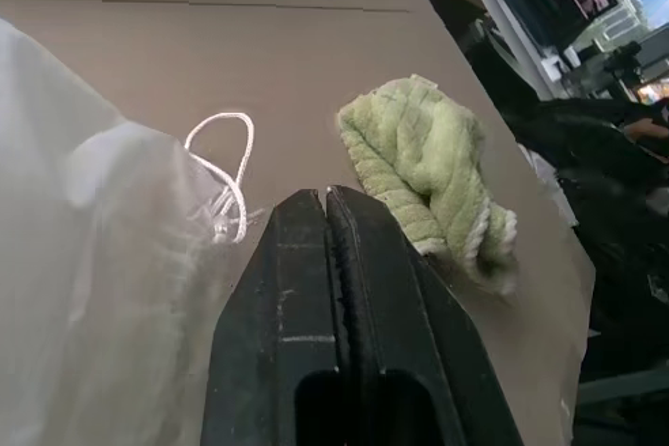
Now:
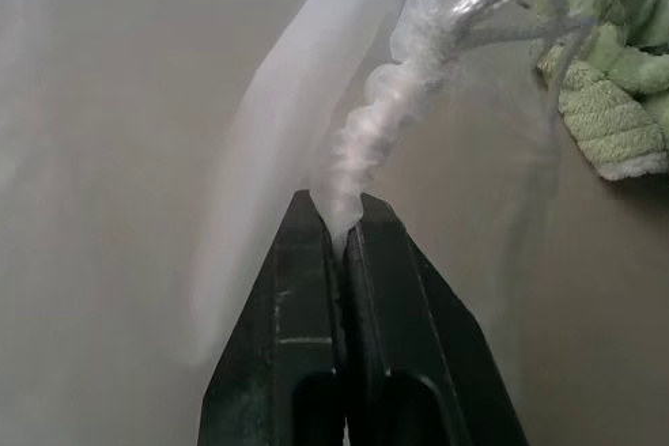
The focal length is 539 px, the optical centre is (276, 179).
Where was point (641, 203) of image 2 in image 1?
hidden
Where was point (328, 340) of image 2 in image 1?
on the gripper
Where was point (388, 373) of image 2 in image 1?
on the gripper
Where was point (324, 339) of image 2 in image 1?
on the gripper
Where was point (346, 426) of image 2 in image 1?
on the gripper
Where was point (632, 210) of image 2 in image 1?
hidden
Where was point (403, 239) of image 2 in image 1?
on the gripper
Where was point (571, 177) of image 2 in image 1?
hidden
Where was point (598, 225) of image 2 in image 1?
hidden
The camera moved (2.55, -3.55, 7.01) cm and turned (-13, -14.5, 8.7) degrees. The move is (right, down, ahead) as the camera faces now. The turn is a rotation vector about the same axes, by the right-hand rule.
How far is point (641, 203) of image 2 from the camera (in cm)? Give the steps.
In image 1: hidden, so can't triangulate
Depth ≈ 25.1 cm
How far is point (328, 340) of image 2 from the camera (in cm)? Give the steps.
In image 1: it moves with the camera, so can't triangulate
Depth ≈ 6.1 cm
